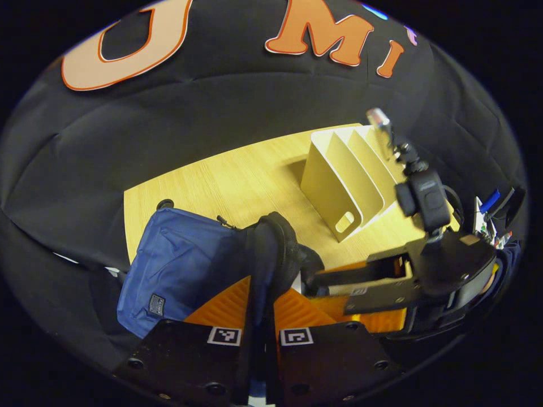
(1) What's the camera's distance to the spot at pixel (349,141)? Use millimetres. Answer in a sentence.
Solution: The spot at pixel (349,141) sits 470 millimetres from the camera.
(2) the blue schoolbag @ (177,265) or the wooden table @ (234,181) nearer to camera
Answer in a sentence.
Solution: The blue schoolbag @ (177,265) and the wooden table @ (234,181) differ in depth, and the closer of them is the blue schoolbag.
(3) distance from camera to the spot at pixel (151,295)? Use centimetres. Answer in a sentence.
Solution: The distance between the lens and the spot at pixel (151,295) is 22.7 centimetres.
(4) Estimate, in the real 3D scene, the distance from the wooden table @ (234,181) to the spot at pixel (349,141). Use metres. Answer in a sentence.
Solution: Taking depth into account, the wooden table @ (234,181) and the spot at pixel (349,141) are 0.371 metres apart.
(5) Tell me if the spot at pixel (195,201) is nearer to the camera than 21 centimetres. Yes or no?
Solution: No
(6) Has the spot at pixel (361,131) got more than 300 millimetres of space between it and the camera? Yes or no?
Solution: Yes
